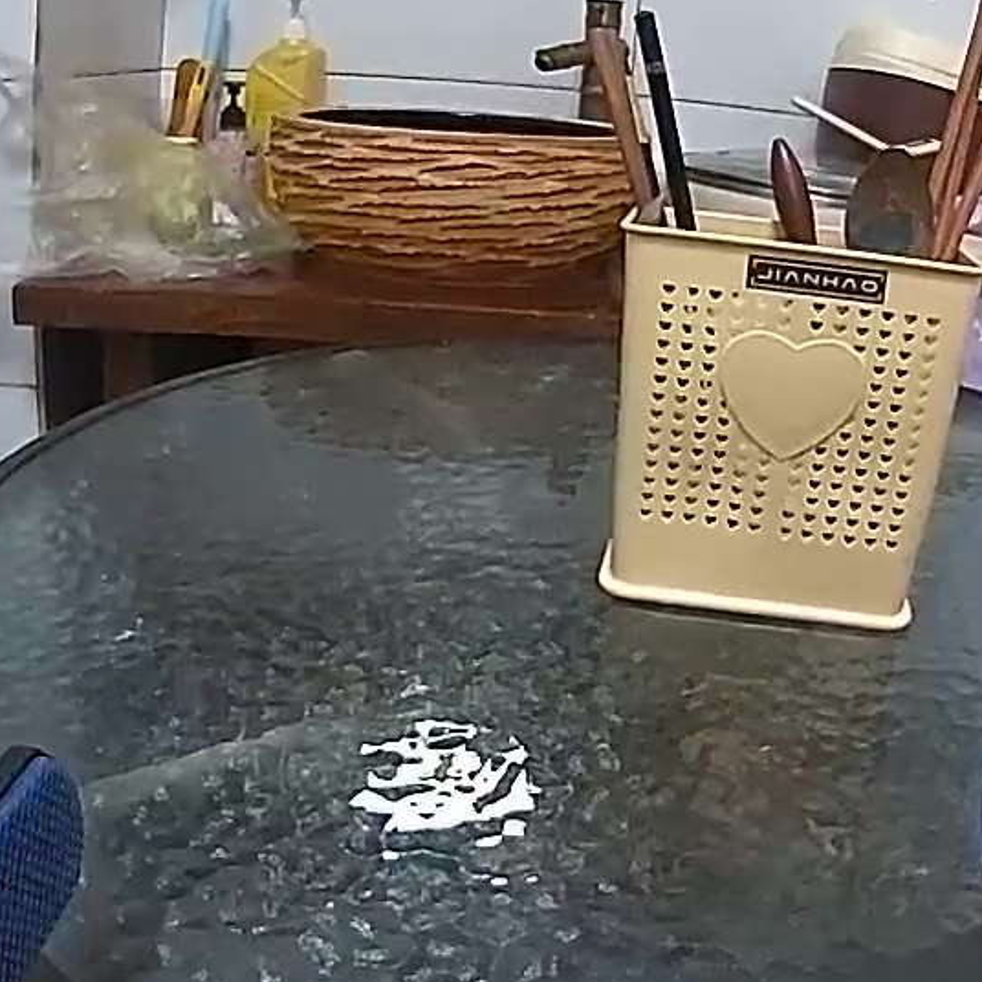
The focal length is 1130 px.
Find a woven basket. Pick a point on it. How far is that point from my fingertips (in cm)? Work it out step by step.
Where the fingertips would meet: pixel (535, 716), depth ~ 13.1 cm
Woven basket: pixel (449, 189), depth ~ 96.7 cm
Forward = object depth - fingertip depth = 96.7 - 13.1 = 83.6 cm
Right of the fingertips ~ -7.6 cm
Down from the fingertips ~ -24.0 cm
Distance = sqrt(forward**2 + right**2 + down**2) = sqrt(83.6**2 + (-7.6)**2 + (-24.0)**2) = 87.3 cm
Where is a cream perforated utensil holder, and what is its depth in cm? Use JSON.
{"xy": [786, 424], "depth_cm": 43.4}
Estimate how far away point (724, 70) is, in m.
1.361
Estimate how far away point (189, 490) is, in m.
0.545
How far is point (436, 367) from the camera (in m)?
0.791
